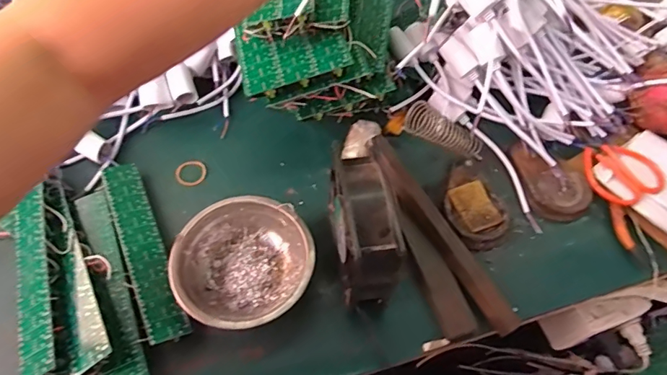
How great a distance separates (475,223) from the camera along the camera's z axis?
48.5 centimetres

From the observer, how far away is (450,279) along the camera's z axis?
1.484 ft

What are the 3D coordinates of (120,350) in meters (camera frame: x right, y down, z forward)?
(-0.185, 0.141, 0.399)

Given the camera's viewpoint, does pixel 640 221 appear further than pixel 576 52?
No

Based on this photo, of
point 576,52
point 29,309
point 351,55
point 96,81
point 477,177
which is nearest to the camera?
point 96,81

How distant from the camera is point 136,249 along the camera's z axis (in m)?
0.45

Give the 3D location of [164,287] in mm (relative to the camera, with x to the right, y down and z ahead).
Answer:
(-158, 93, 429)

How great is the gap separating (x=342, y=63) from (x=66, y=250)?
319 millimetres

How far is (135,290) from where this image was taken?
1.386 ft

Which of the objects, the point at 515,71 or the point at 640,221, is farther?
the point at 515,71

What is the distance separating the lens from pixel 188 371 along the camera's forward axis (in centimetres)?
40.9

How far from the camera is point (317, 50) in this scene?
47.3 centimetres

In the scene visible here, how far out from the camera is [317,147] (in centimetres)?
54.6

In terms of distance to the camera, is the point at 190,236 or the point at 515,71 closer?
the point at 190,236

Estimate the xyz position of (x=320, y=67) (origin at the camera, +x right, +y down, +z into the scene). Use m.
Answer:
(-0.013, -0.120, 0.461)

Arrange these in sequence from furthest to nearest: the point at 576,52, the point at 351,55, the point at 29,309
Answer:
the point at 576,52, the point at 351,55, the point at 29,309

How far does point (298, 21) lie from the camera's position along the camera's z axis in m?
0.46

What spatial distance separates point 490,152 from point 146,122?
0.41 m

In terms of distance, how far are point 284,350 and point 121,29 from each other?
0.30 m

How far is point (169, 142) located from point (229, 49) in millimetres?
136

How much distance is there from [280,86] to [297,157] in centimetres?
10.2

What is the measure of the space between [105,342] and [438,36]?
47.7 centimetres

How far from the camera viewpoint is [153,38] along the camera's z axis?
0.28m
